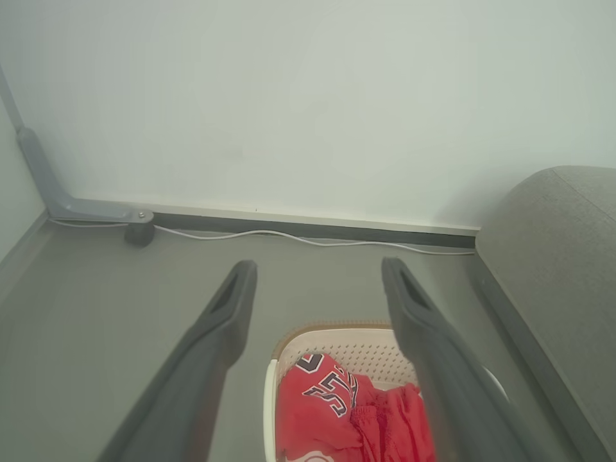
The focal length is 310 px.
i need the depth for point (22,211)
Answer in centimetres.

roughly 60.2 centimetres

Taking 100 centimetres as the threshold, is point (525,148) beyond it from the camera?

no

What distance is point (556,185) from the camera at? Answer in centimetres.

roughly 53.1 centimetres

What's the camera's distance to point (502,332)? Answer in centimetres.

roughly 64.3 centimetres

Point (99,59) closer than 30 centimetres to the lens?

no

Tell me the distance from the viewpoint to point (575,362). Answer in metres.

roughly 0.429 metres

